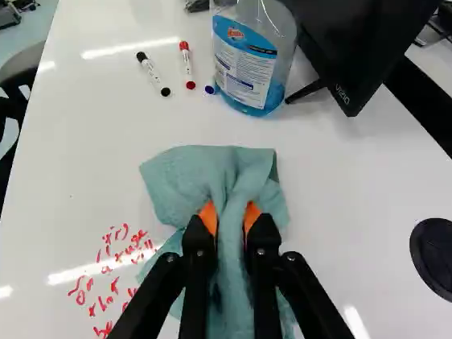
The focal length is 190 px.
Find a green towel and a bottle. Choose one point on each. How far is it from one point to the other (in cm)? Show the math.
Green towel: pixel (187, 175), depth ≈ 17.8 cm
Bottle: pixel (254, 26), depth ≈ 19.6 cm
Gap in the image plane ≈ 16.6 cm
Depth gap = 19.6 - 17.8 = 1.8 cm
Straight-line distance = sqrt(gap in the image plane^2 + depth gap^2) = sqrt(16.6^2 + 1.8^2) = 16.7 cm
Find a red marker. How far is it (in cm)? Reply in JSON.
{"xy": [184, 47], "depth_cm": 36.3}
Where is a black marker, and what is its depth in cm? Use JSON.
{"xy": [146, 63], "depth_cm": 34.3}
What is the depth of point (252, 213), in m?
0.14
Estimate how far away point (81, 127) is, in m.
0.30
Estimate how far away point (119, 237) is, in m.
0.22
